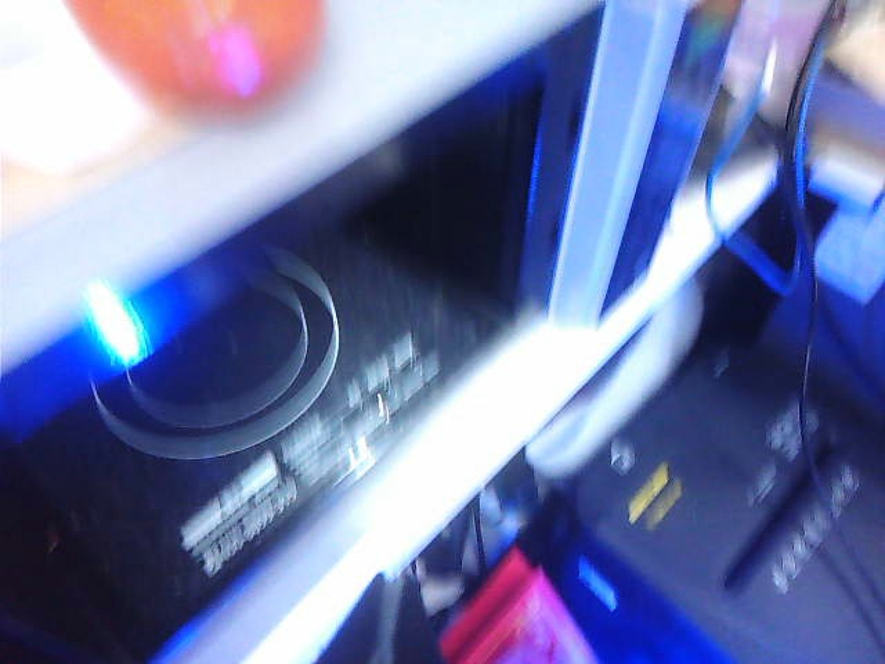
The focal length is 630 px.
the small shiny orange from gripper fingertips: 153 millimeters
